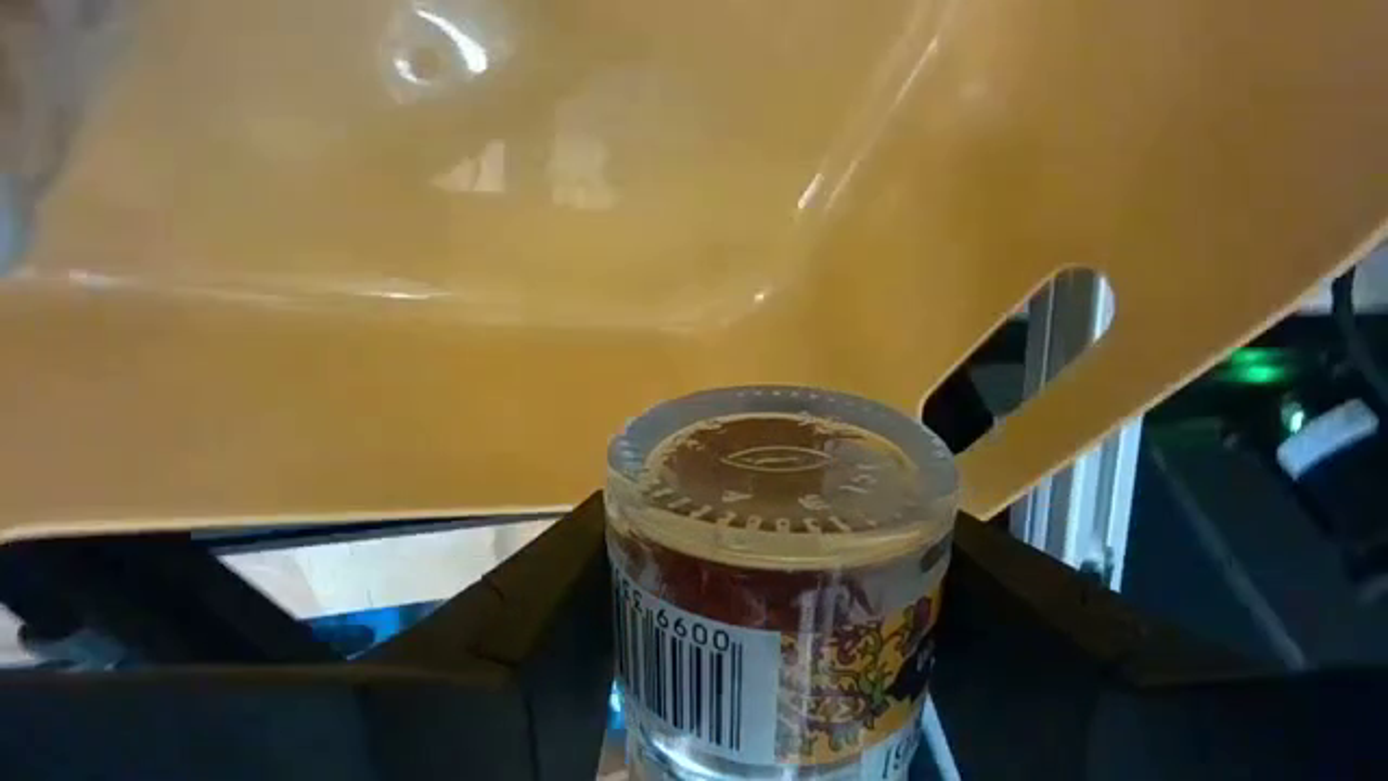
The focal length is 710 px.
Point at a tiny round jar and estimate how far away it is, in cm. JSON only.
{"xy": [781, 567], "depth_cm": 6.6}
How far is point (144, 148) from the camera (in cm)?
12.3
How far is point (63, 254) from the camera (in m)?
0.136
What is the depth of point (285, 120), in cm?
12.3
